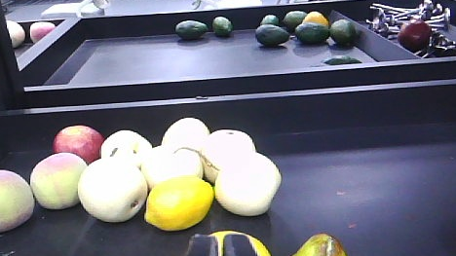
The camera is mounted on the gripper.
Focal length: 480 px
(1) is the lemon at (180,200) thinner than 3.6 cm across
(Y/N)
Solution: N
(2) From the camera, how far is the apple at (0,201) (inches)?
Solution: approximately 23.9 in
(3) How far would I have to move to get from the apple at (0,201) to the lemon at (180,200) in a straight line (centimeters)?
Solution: approximately 22.8 cm
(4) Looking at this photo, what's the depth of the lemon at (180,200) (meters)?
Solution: approximately 0.583 m
